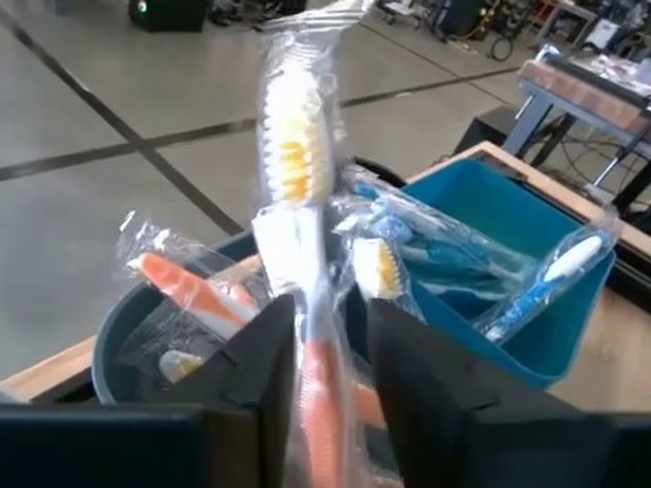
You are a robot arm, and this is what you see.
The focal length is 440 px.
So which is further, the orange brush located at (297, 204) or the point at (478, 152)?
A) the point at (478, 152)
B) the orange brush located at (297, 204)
A) the point at (478, 152)
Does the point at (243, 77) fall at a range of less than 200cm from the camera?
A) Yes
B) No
B) No
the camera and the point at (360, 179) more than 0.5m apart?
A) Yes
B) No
B) No
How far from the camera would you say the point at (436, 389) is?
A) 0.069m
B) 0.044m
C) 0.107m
A) 0.069m
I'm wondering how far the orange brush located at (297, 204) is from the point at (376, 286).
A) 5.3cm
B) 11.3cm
A) 5.3cm
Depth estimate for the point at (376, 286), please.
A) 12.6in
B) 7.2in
B) 7.2in
